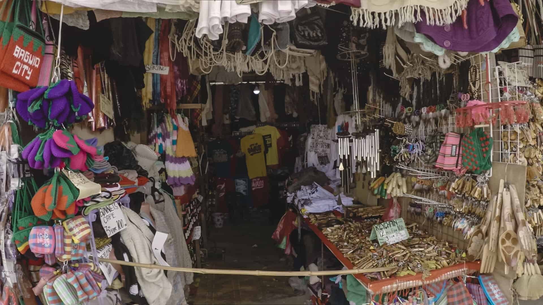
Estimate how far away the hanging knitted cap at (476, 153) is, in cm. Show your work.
Opposite edges: (477, 127), (475, 174)
Physical size ~ 37.1 cm
Size in the image = sqrt((477 - 475)**2 + (174 - 127)**2) = 47 px
Focal length ~ 350 px
Depth = focal length * physical size / size in the image = 350 * 37.1 / 47 = 276.3 cm
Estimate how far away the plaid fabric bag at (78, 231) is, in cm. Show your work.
Opposite edges: (73, 217), (85, 241)
Physical size ~ 17.0 cm
Size in the image = sqrt((85 - 73)**2 + (241 - 217)**2) = 27 px
Depth = focal length * physical size / size in the image = 350 * 17.0 / 27 = 220.4 cm
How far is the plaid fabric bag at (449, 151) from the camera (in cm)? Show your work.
Opposite edges: (449, 132), (449, 170)
Physical size ~ 32.4 cm
Size in the image = 170 - 132 = 38 px
Depth = focal length * physical size / size in the image = 350 * 32.4 / 38 = 298.4 cm
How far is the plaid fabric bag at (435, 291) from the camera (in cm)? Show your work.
Opposite edges: (424, 287), (446, 287)
Physical size ~ 17.9 cm
Size in the image = 446 - 424 = 22 px
Depth = focal length * physical size / size in the image = 350 * 17.9 / 22 = 284.8 cm
